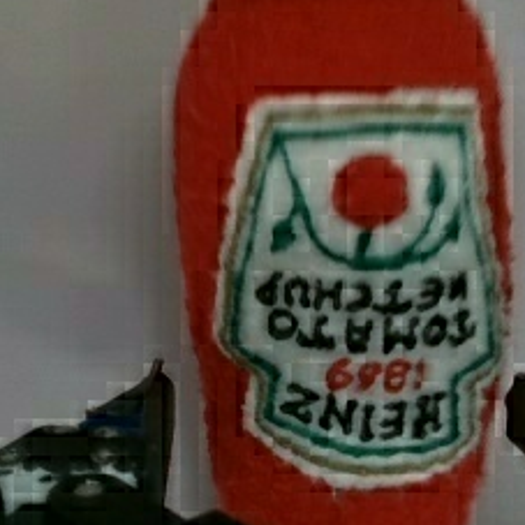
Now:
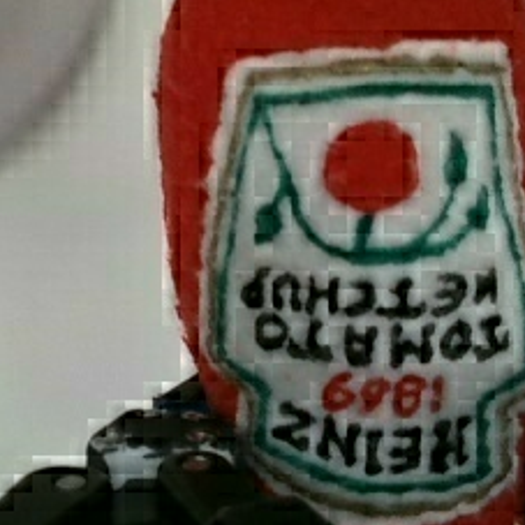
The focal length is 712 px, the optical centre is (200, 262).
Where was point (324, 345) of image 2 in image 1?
moved
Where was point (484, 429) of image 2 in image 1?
moved
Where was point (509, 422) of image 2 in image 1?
moved
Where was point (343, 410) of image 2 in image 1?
moved
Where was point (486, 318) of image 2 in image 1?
moved
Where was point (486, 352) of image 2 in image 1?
moved
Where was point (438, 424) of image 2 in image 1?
moved
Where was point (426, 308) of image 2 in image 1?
moved
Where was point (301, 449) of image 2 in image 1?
moved
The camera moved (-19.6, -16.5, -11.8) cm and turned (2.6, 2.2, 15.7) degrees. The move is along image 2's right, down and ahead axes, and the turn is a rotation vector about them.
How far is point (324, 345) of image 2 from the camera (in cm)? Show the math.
In image 1: it moved, so can't triangulate
Estimated depth: about 12.1 cm
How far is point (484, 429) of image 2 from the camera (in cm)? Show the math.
In image 1: it moved, so can't triangulate
Estimated depth: about 12.3 cm
